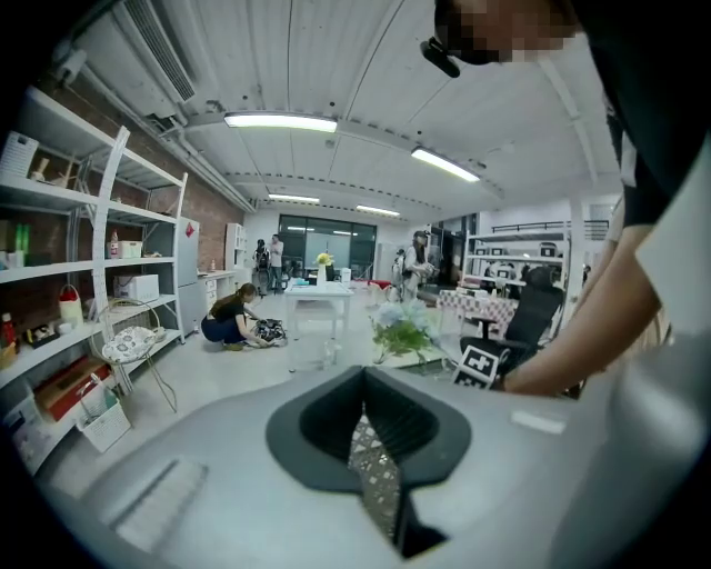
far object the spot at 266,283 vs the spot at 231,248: The spot at 266,283
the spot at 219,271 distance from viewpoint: 2.94 m
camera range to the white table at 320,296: 1.37 m
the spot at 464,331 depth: 2.64 m
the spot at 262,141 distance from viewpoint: 1.90 m
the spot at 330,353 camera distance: 1.56 m
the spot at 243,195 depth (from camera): 3.80 m
